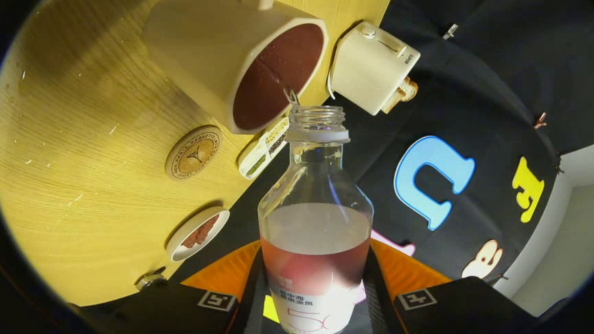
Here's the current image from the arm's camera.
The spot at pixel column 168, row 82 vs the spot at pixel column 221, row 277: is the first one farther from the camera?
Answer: yes
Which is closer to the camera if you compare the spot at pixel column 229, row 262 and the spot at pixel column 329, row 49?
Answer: spot at pixel column 229, row 262
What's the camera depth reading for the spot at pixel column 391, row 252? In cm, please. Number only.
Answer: 11.4
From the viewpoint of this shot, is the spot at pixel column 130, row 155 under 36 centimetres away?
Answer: yes
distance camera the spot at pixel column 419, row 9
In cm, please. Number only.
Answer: 62.9
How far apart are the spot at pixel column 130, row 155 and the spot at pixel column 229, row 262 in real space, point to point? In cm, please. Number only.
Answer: 14.6
